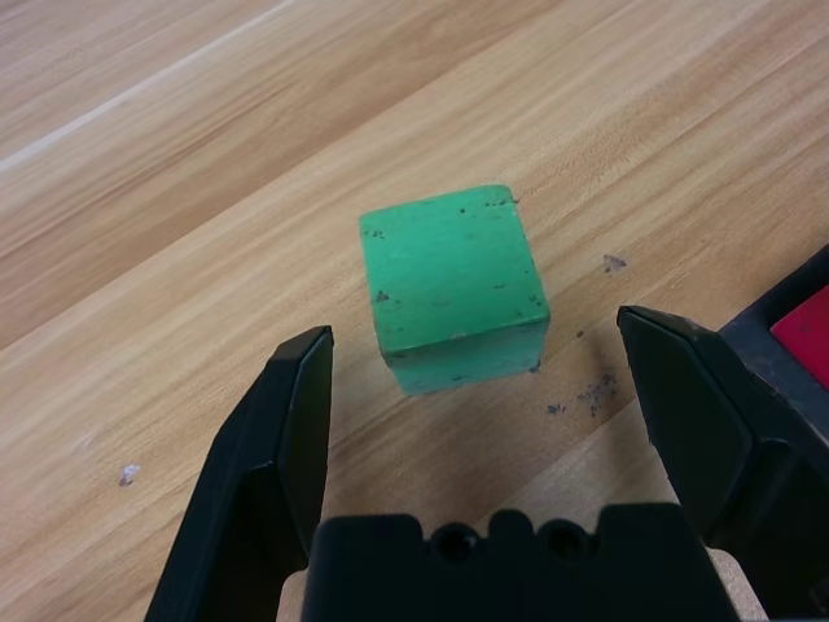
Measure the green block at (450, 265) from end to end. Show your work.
Physical span ≈ 5.2 cm
Edge pixels: (435, 195), (475, 382)
Span in pixels = √((475 − 435)² + (382 − 195)²) = 191 px
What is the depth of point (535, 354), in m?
0.136
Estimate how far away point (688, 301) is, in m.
0.151
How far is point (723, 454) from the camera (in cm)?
8.0
